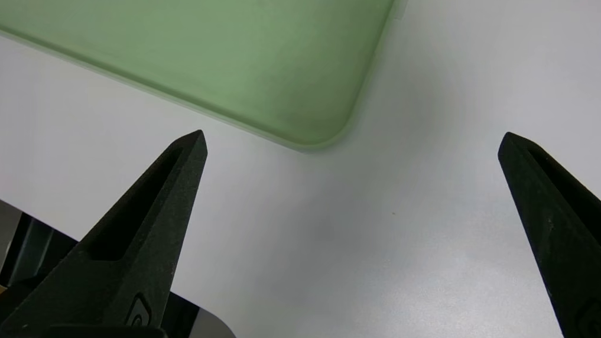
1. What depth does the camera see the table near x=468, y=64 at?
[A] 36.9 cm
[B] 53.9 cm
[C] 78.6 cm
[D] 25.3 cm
[D] 25.3 cm
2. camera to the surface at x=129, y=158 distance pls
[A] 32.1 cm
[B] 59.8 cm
[A] 32.1 cm
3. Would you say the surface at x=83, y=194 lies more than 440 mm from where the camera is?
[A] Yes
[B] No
[B] No
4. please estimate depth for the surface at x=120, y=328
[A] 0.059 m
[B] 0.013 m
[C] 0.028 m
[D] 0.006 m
[A] 0.059 m
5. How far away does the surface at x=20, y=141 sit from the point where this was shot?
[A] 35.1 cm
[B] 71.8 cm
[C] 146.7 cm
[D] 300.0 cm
[A] 35.1 cm
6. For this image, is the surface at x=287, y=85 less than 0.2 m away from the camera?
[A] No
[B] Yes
[A] No
